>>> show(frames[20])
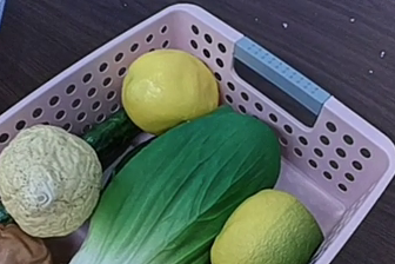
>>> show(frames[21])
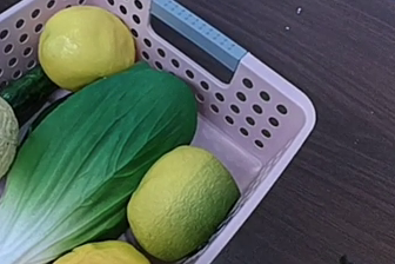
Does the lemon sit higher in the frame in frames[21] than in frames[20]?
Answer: yes
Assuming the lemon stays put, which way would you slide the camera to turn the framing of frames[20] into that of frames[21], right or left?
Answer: right
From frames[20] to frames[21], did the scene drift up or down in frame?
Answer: up
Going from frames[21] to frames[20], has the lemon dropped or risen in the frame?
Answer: dropped
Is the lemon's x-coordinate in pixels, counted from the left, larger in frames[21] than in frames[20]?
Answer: no
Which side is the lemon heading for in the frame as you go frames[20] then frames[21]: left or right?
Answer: left
